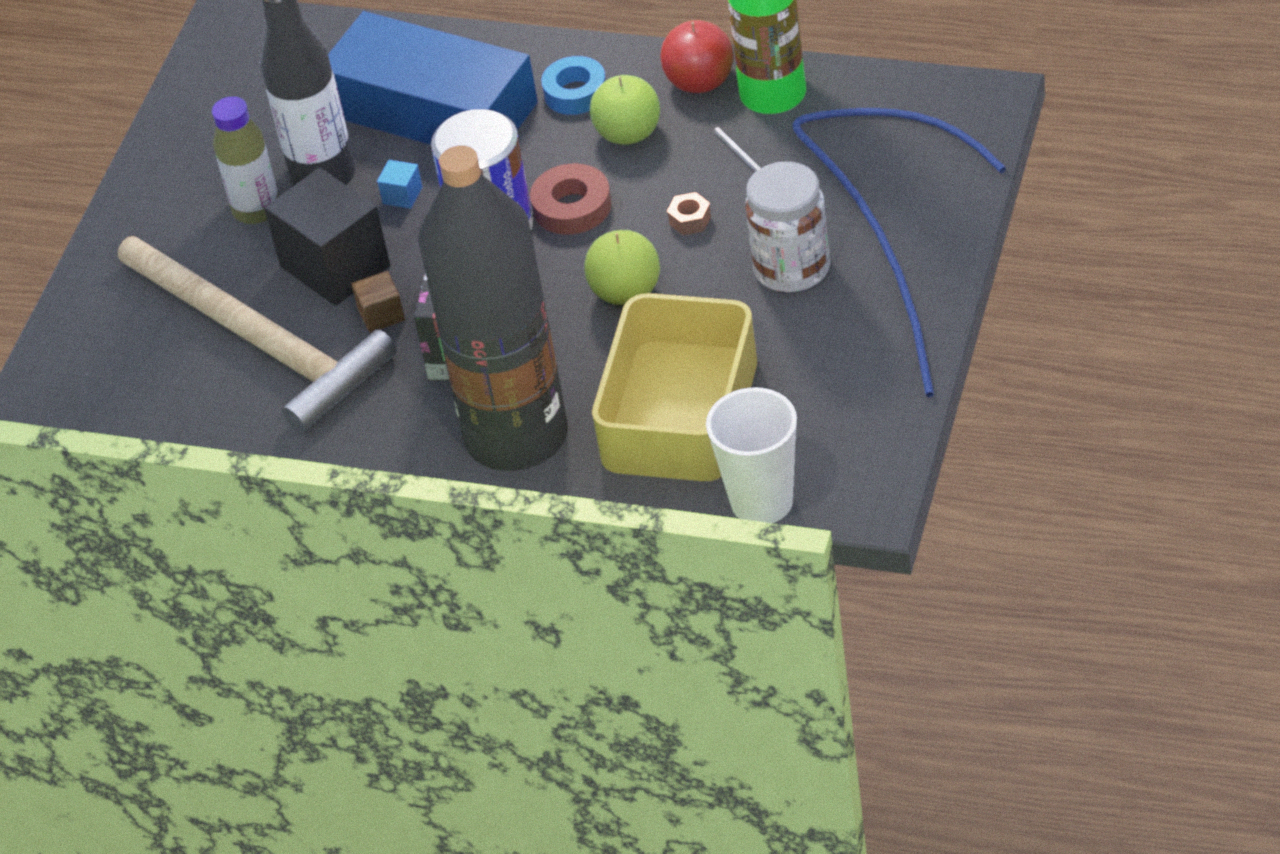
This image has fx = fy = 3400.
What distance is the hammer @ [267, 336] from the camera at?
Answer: 2.90 metres.
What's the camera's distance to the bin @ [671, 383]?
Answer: 2.83 metres.
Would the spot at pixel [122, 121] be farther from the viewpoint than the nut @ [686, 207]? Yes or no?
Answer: Yes.
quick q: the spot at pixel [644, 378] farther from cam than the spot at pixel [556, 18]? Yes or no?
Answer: No.
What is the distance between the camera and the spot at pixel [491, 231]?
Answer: 2.61 metres.
